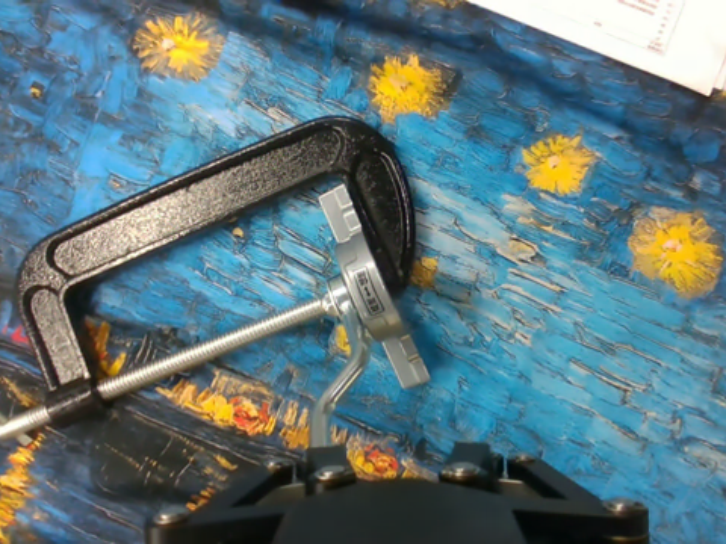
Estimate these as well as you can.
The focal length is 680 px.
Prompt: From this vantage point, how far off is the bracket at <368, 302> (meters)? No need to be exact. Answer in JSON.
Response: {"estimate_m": 0.41}

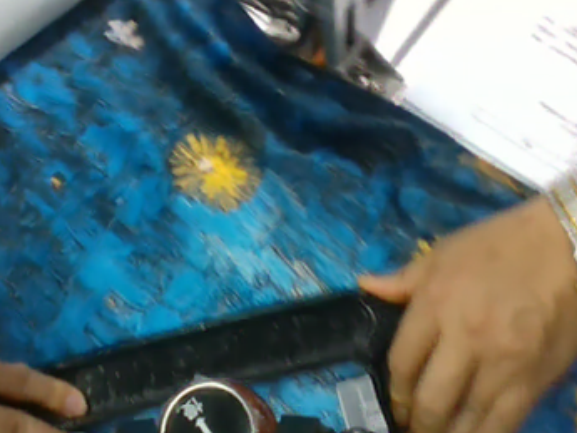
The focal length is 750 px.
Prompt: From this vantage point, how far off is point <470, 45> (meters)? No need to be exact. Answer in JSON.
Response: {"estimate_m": 0.50}

